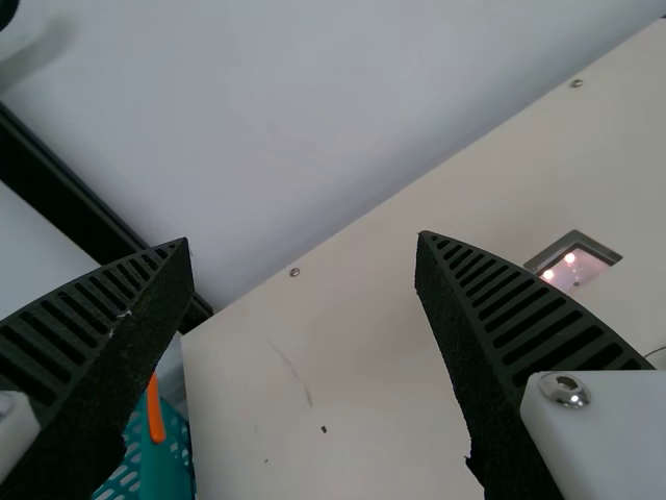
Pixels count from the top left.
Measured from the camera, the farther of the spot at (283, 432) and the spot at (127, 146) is the spot at (127, 146).
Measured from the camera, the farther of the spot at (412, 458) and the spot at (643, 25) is the spot at (643, 25).
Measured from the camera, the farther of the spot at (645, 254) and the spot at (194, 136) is the spot at (194, 136).
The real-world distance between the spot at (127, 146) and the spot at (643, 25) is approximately 72.8 centimeters.
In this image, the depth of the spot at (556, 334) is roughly 8.4 centimeters.
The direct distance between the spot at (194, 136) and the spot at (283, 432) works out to 34.0 centimeters.
